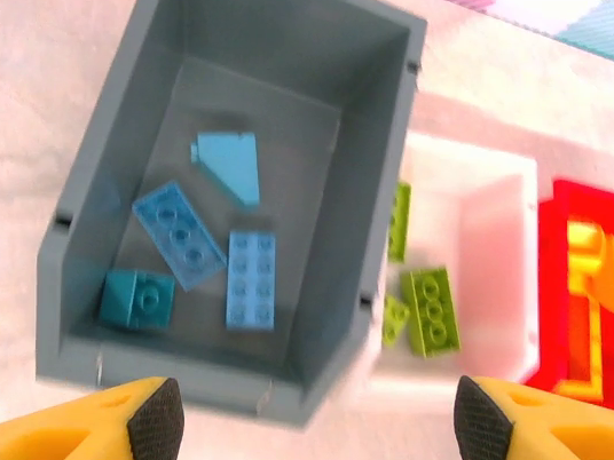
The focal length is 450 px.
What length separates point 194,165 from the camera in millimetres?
324

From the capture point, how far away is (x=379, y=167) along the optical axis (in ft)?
0.805

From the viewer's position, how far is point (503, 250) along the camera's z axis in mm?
316

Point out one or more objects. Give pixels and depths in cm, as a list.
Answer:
- white bin (494,242): 32.7 cm
- grey-blue bin (374,196): 24.0 cm

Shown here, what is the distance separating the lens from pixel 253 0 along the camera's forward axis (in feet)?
0.873

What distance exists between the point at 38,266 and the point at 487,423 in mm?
183

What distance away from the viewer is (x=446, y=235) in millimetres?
367

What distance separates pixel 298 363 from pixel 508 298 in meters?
0.150

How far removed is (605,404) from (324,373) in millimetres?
261

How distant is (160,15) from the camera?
0.233m

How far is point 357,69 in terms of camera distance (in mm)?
310

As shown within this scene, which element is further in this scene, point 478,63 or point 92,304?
point 478,63

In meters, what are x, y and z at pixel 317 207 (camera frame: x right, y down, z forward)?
(0.009, -0.017, 0.344)

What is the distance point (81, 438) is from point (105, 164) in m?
0.167

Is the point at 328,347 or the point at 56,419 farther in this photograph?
the point at 328,347

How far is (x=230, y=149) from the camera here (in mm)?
300

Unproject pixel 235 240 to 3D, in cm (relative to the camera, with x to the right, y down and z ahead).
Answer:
(-4.8, 0.7, 30.2)

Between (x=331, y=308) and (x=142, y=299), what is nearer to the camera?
(x=331, y=308)
